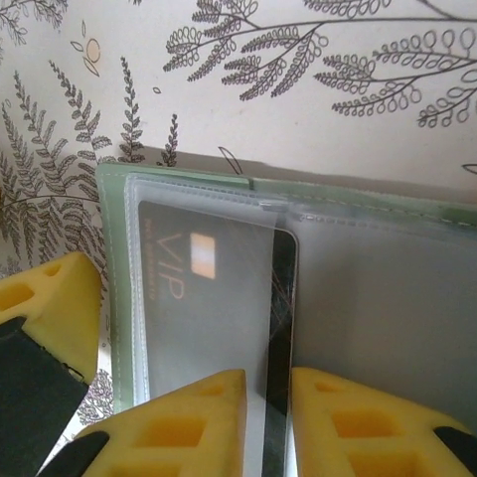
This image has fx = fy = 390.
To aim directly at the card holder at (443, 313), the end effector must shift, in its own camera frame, up.
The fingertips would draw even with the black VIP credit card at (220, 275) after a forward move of 1 in.
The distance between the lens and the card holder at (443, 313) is 3 in.
